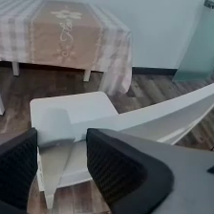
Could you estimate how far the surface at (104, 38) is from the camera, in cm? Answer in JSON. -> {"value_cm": 61.3}
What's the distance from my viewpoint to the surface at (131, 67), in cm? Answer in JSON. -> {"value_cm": 70.8}
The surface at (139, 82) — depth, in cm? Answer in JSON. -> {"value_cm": 170.3}
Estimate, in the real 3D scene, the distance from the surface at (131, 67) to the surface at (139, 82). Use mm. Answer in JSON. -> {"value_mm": 1030}
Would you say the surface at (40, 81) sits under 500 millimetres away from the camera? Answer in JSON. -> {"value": false}
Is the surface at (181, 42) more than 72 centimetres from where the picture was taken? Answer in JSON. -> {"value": true}
